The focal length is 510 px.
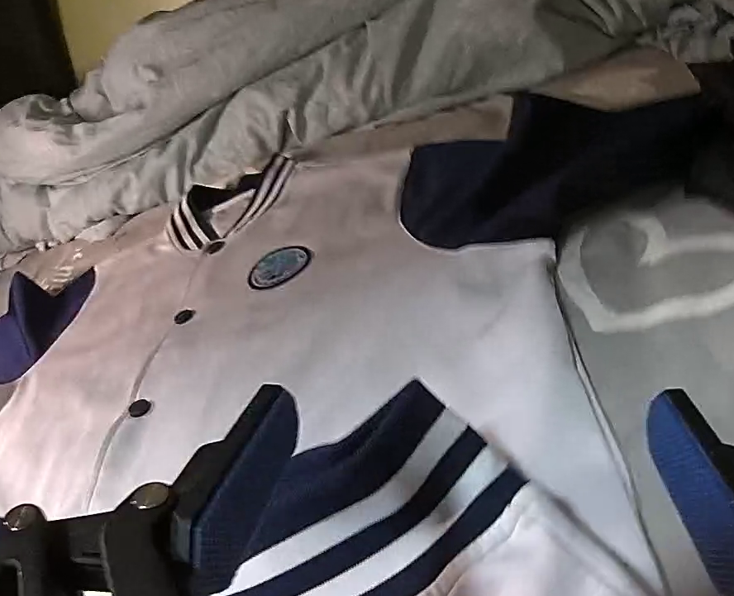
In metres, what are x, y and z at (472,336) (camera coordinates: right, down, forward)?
(0.054, 0.020, 0.259)

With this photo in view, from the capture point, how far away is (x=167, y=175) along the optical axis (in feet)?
2.254

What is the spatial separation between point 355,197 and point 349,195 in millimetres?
11

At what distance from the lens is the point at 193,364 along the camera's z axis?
0.361 m

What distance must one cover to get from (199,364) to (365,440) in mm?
178

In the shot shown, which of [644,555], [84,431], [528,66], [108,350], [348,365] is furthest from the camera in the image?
[528,66]

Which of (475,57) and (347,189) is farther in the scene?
(475,57)

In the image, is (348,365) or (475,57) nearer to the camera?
(348,365)

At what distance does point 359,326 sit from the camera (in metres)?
0.318

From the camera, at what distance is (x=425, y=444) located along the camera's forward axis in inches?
8.37

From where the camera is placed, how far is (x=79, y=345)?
0.480 meters

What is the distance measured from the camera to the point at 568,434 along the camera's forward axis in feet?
0.598

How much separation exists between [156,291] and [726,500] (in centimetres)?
52.7

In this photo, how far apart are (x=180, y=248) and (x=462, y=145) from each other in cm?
34.0

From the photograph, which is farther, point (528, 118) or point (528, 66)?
point (528, 66)

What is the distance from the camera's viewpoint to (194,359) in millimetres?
366

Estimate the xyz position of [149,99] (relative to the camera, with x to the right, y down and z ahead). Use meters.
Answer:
(-0.326, -0.271, 0.648)

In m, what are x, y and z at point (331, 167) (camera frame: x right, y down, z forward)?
(-0.042, -0.145, 0.558)

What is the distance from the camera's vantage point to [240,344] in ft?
1.176

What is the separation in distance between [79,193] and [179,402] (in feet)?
1.877

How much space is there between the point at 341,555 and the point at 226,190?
1.762 ft

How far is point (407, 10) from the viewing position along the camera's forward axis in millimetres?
592

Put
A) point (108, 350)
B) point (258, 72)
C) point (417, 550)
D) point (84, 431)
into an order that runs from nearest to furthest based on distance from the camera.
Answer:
point (417, 550)
point (84, 431)
point (108, 350)
point (258, 72)
